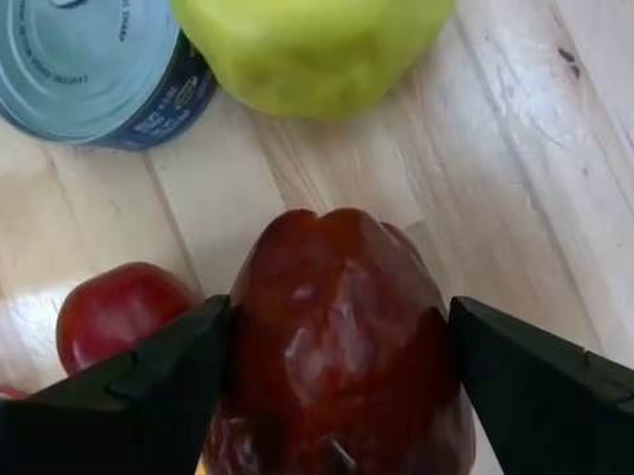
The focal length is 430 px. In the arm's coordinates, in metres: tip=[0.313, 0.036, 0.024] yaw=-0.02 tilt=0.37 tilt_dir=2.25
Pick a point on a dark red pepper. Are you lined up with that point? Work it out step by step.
Dark red pepper: pixel (337, 345)
Going straight down, the gripper lands at: (342, 313)
Gap right in the image ≈ 0.002 m
Gap up in the image ≈ 0.000 m
Image right, in the arm's axes = (cos(yaw), sin(yaw)) = (cos(-0.02), sin(-0.02)) = (1.000, -0.020)
Image up, in the arm's axes = (-sin(yaw), cos(yaw)) = (0.020, 1.000)
Move = gap right × image right + gap up × image up = 0.002 × (1.000, -0.020) + 0.000 × (0.020, 1.000) = (0.002, 0.000) m
New position = tip + move = (0.313, 0.036) + (0.002, 0.000) = (0.315, 0.036) m
Distance to move = √(0.002² + 0.000²) = 0.002 m
Lined up (within 0.02 m)? 0.002 < 0.02, so yes
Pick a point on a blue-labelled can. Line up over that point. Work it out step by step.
Blue-labelled can: pixel (75, 66)
Going straight down, the gripper lands at: (342, 313)
Gap right in the image ≈ -0.093 m
Gap up in the image ≈ 0.074 m
Image right, in the arm's axes = (cos(yaw), sin(yaw)) = (cos(-0.02), sin(-0.02)) = (1.000, -0.020)
Image up, in the arm's axes = (-sin(yaw), cos(yaw)) = (0.020, 1.000)
Move = gap right × image right + gap up × image up = -0.093 × (1.000, -0.020) + 0.074 × (0.020, 1.000) = (-0.092, 0.076) m
New position = tip + move = (0.313, 0.036) + (-0.092, 0.076) = (0.221, 0.112) m
Distance to move = √((-0.092)² + 0.076²) = 0.119 m
Lined up before the move (within 0.02 m)? 0.119 ≥ 0.02, so no
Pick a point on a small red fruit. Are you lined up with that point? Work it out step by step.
Small red fruit: pixel (122, 314)
Going straight down, the gripper lands at: (342, 313)
Gap right in the image ≈ -0.072 m
Gap up in the image ≈ -0.006 m
Image right, in the arm's axes = (cos(yaw), sin(yaw)) = (cos(-0.02), sin(-0.02)) = (1.000, -0.020)
Image up, in the arm's axes = (-sin(yaw), cos(yaw)) = (0.020, 1.000)
Move = gap right × image right + gap up × image up = -0.072 × (1.000, -0.020) + (-0.006) × (0.020, 1.000) = (-0.072, -0.005) m
New position = tip + move = (0.313, 0.036) + (-0.072, -0.005) = (0.241, 0.031) m
Distance to move = √((-0.072)² + (-0.005)²) = 0.072 m
Lined up (within 0.02 m)? 0.072 ≥ 0.02, so no
